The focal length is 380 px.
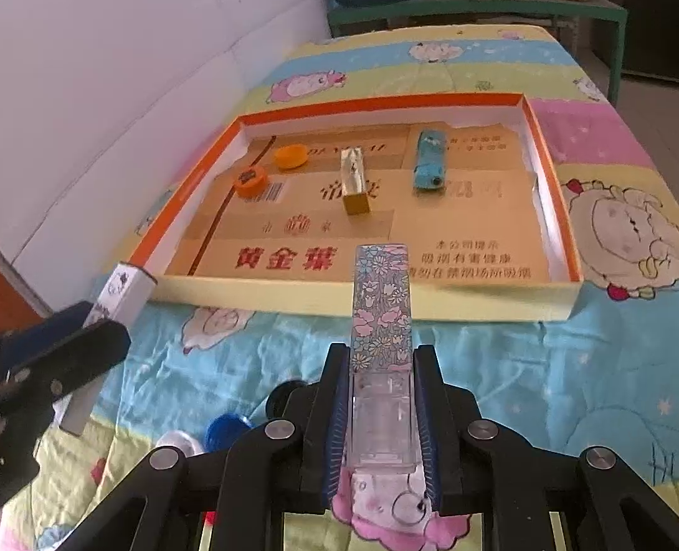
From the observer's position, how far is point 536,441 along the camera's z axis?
152 mm

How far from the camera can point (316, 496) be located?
6.8cm

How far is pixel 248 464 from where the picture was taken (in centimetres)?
7.1

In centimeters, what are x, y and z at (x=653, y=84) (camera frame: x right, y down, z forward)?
(159.9, -98.4, 130.3)

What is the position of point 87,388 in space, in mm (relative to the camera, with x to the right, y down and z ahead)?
(-104, 47, 127)

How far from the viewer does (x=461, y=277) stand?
8.73 inches

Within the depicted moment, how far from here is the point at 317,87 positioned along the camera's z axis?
1.594 feet

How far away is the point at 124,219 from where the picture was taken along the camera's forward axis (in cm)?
35.8

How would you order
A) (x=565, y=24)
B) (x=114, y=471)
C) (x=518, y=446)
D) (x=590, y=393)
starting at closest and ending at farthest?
(x=518, y=446) → (x=590, y=393) → (x=114, y=471) → (x=565, y=24)

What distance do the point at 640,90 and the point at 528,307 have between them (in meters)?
1.96

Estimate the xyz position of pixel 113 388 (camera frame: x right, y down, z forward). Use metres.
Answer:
(-0.161, 0.080, 0.229)

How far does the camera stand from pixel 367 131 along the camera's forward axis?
359mm

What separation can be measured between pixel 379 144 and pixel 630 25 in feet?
6.23

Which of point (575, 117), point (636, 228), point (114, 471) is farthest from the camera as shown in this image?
point (575, 117)

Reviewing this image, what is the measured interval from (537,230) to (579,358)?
0.10m

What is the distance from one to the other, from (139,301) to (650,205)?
33.3 centimetres

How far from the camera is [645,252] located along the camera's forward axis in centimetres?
19.6

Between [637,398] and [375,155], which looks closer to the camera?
[637,398]

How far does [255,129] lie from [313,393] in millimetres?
366

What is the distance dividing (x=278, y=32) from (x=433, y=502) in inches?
30.42

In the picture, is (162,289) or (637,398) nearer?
(637,398)

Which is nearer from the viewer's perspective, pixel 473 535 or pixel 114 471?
pixel 473 535

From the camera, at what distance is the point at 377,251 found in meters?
0.14
